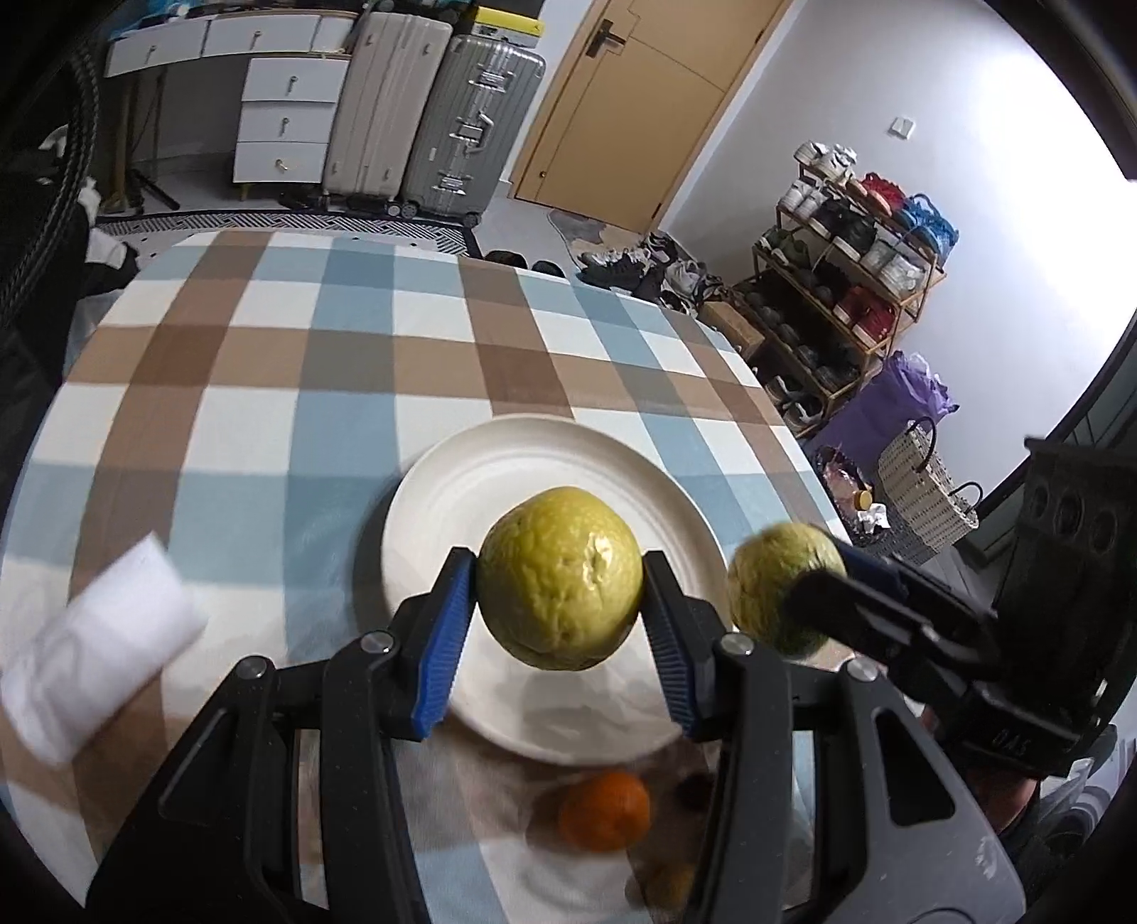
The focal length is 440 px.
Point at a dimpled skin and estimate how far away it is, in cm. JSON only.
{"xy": [560, 576], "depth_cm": 9.9}
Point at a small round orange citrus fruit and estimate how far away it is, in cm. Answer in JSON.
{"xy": [605, 811], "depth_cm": 12.6}
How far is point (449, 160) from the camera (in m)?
1.26
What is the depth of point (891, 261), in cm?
102.2
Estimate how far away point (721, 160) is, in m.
1.93
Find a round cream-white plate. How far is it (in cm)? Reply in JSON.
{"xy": [455, 498], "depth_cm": 22.8}
